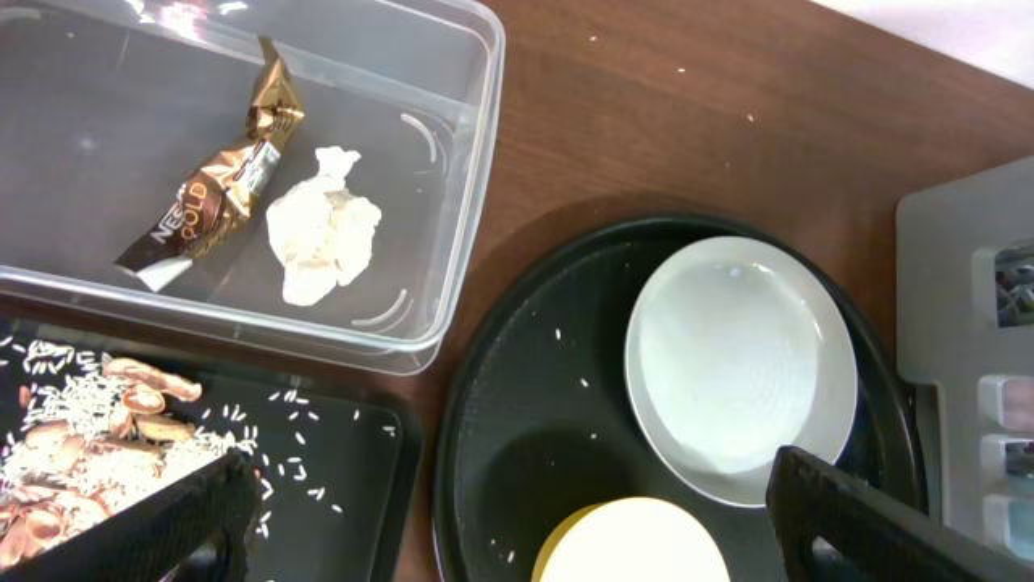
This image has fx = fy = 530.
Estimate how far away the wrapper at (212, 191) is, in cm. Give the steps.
True size ≈ 14.1 cm
Opposite edges: (150, 288), (289, 74)
Apparent size = √((289 - 150)² + (288 - 74)²) = 255 px
Depth = focal length × true size / apparent size = 530 × 14.1 / 255 = 29.3 cm
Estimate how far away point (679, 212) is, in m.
0.386
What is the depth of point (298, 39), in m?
0.332
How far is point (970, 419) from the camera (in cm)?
37.0
